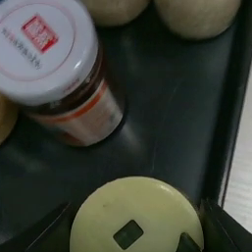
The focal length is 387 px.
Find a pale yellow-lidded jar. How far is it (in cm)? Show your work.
Position in the image: (132, 239)
Edges: (70, 245), (203, 245)
Size in the image = 203 - 70 = 133 px
Real size ≈ 4.5 cm
Depth = focal length × real size / size in the image = 387 × 4.5 / 133 = 13.1 cm
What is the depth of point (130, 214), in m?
0.131
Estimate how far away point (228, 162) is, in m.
0.243
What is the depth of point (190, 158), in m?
0.266
